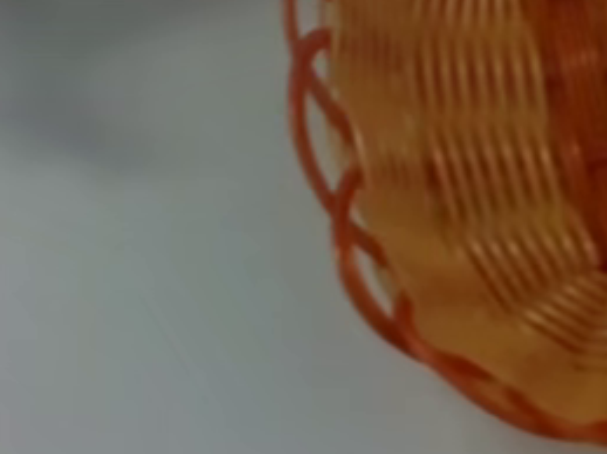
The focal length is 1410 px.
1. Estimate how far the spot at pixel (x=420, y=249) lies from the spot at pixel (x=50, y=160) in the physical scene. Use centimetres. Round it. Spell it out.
Nine centimetres.
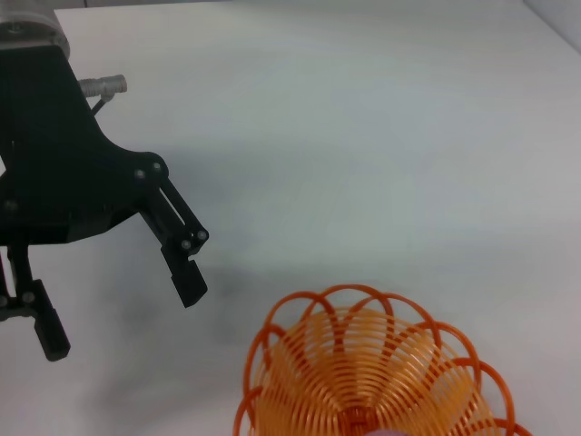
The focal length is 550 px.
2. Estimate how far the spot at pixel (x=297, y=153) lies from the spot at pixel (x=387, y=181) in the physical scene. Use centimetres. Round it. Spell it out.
Eight centimetres.
